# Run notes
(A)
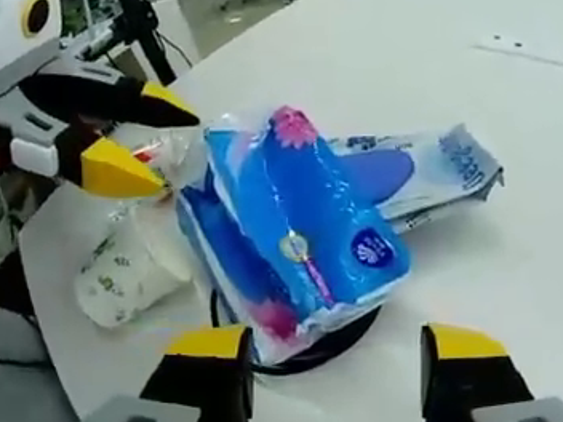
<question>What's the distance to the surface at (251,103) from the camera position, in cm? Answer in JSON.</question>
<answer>{"estimate_cm": 40.3}</answer>
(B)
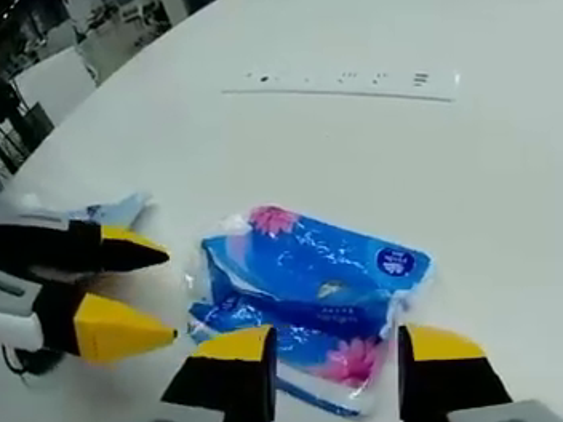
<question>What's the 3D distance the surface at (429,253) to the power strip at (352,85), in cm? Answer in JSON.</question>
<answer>{"estimate_cm": 22.2}</answer>
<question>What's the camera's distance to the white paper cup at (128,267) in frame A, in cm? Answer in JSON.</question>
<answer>{"estimate_cm": 21.3}</answer>
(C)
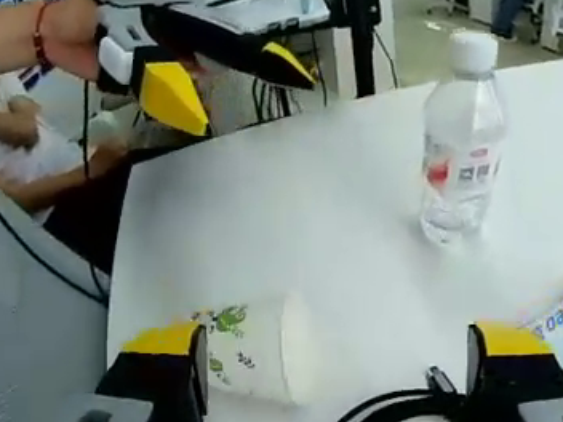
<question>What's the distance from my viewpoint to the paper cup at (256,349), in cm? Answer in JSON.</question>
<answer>{"estimate_cm": 17.7}</answer>
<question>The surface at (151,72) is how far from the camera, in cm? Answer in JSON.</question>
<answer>{"estimate_cm": 15.2}</answer>
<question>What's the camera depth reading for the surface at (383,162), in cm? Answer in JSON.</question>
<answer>{"estimate_cm": 36.7}</answer>
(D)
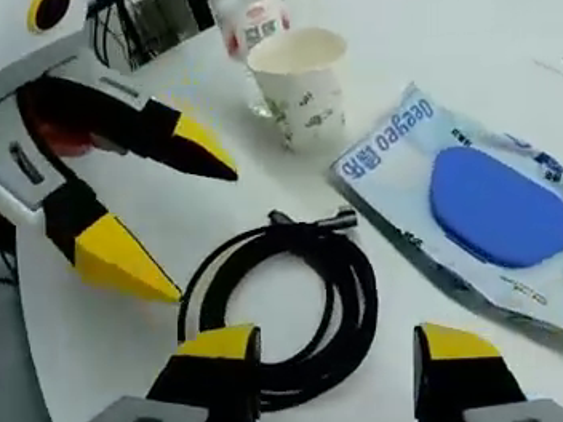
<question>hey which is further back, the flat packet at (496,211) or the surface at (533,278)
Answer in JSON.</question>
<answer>{"estimate": "flat packet at (496,211)"}</answer>
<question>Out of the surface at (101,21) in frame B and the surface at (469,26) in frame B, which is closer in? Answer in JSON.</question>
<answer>{"estimate": "surface at (469,26) in frame B"}</answer>
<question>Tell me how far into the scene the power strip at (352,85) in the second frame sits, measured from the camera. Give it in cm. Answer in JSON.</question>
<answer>{"estimate_cm": 34.6}</answer>
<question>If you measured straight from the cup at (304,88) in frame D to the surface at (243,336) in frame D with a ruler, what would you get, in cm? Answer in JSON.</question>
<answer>{"estimate_cm": 15.9}</answer>
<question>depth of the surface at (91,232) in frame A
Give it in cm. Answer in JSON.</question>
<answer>{"estimate_cm": 34.9}</answer>
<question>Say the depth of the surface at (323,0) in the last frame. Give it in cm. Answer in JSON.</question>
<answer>{"estimate_cm": 46.3}</answer>
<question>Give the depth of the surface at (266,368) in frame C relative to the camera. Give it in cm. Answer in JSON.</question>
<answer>{"estimate_cm": 17.3}</answer>
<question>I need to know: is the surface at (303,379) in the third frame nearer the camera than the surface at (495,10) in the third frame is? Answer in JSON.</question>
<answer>{"estimate": true}</answer>
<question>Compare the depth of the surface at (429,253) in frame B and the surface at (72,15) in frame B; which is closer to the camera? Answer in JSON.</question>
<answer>{"estimate": "surface at (429,253) in frame B"}</answer>
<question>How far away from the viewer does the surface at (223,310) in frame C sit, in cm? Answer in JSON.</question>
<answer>{"estimate_cm": 20.7}</answer>
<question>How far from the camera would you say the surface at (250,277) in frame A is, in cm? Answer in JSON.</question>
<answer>{"estimate_cm": 19.3}</answer>
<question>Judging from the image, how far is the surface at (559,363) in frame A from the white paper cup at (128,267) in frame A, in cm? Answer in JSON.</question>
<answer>{"estimate_cm": 27.3}</answer>
